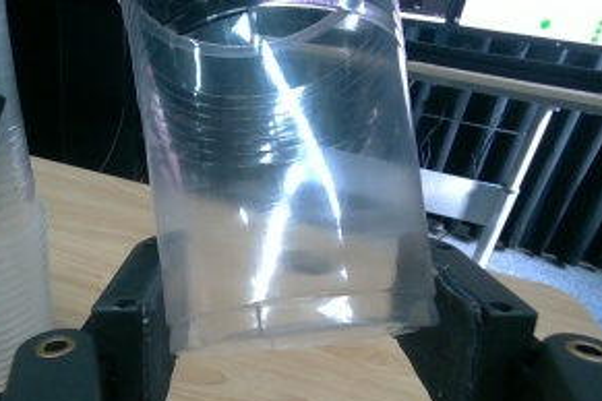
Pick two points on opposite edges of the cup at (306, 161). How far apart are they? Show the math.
Real size ≈ 4.7 cm
Edge pixels: (151, 180), (413, 148)
Apparent size = √((413 - 151)² + (180 - 148)²) = 264 px
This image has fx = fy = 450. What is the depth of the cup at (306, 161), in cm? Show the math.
Depth = focal length · real size / apparent size = 450 · 4.7 / 264 = 8.0 cm
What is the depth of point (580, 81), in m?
1.168
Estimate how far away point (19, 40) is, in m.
1.303
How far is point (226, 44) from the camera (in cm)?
7.2
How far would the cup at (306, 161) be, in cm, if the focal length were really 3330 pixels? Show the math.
Depth = focal length · real size / apparent size = 3330 · 4.7 / 264 = 59.3 cm
